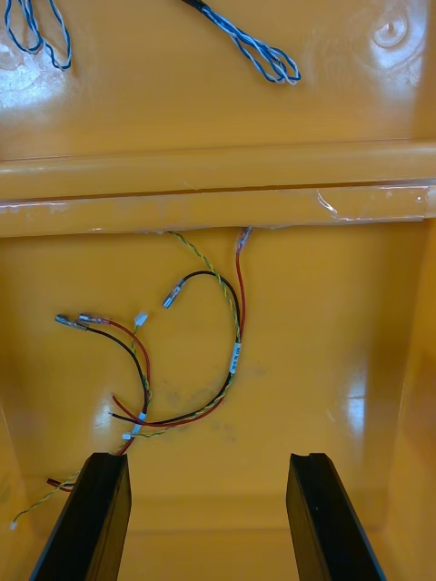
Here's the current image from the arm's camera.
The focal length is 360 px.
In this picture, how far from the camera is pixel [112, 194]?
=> 6.3 inches
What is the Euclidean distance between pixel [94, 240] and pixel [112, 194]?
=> 3.0 inches
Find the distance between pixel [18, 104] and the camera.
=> 7.9 inches
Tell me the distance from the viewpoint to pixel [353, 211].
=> 6.3 inches
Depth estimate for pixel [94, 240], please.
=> 9.0 inches
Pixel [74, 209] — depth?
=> 6.3 inches
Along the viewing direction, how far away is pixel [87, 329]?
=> 9.6 inches
